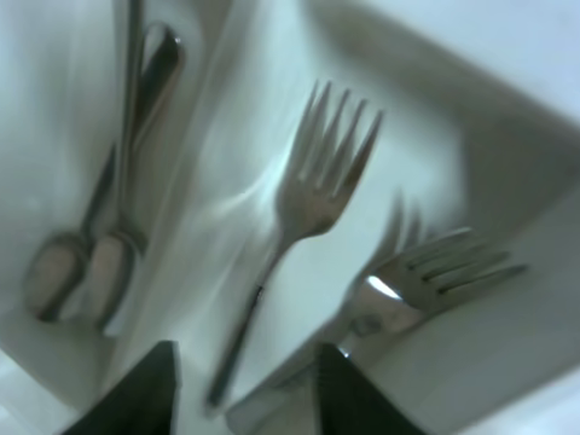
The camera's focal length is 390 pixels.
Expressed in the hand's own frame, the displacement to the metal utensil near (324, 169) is 2.9 cm to the right, 2.9 cm up and 6.1 cm forward.
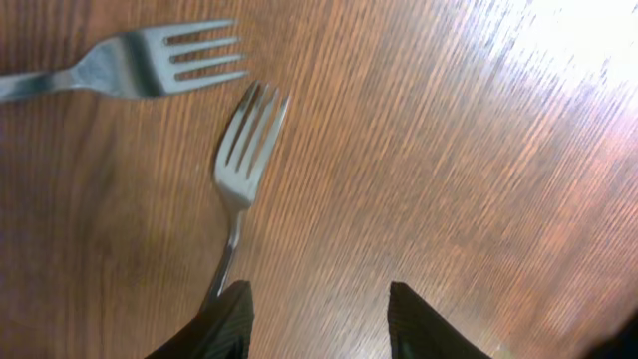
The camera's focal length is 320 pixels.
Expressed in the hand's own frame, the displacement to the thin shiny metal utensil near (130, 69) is 7.6 cm to the left, 5.7 cm up and 6.4 cm forward.
